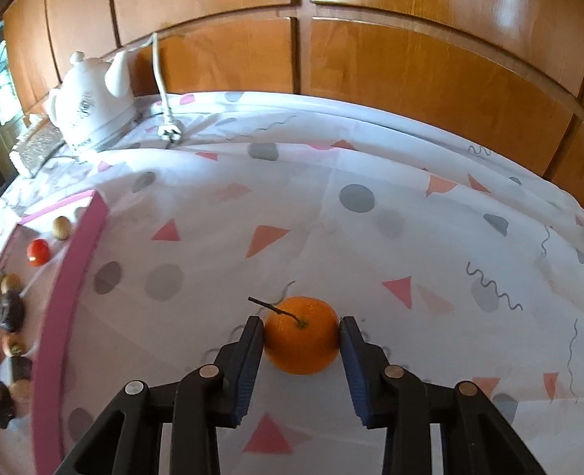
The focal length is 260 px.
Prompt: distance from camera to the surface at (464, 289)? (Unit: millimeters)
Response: 154 mm

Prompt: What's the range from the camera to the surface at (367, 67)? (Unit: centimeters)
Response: 24.9 cm

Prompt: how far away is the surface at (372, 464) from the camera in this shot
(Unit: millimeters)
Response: 88 mm

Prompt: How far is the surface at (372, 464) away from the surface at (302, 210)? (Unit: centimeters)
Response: 18.1 cm

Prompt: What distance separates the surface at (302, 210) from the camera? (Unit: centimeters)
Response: 19.9 cm

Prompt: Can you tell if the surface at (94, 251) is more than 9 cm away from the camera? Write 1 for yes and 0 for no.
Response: 1

